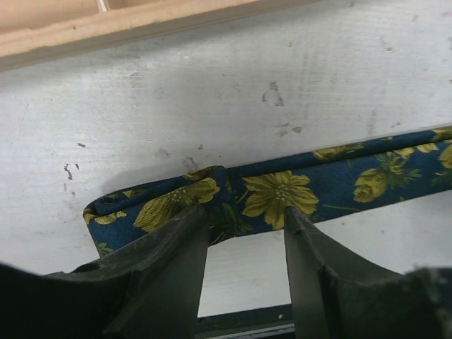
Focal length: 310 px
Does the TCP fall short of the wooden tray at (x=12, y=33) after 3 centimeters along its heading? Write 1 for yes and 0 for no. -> 0
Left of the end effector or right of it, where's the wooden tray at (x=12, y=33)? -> left
